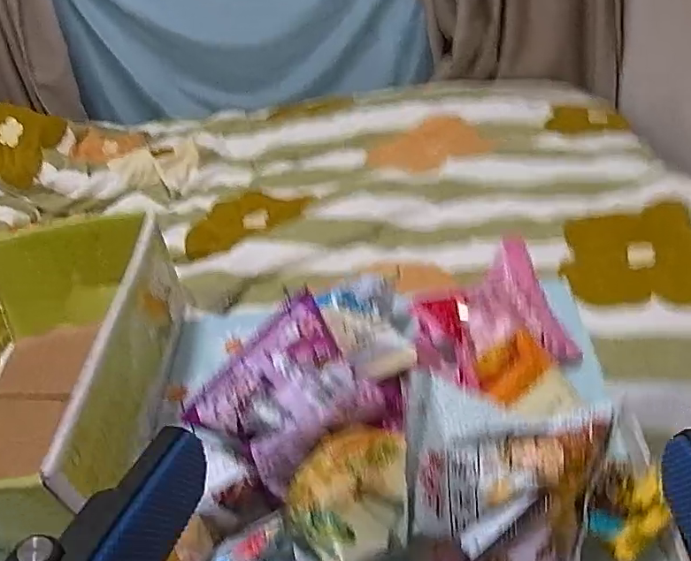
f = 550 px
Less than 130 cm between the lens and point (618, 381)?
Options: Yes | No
Yes
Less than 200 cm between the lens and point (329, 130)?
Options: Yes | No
Yes
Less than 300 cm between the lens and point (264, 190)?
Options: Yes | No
Yes
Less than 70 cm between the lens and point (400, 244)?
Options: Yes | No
No
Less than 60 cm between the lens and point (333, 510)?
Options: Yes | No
Yes
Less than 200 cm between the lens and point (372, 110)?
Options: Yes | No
Yes
